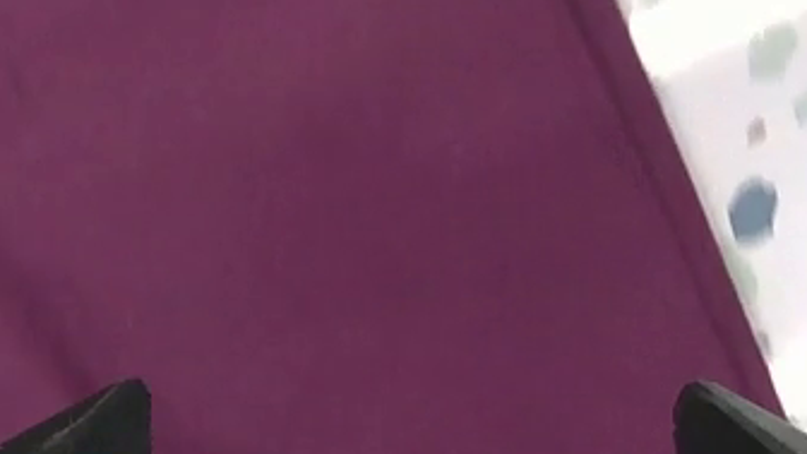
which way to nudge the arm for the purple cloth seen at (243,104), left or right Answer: Left
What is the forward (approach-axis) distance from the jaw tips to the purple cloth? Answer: 4.6 inches
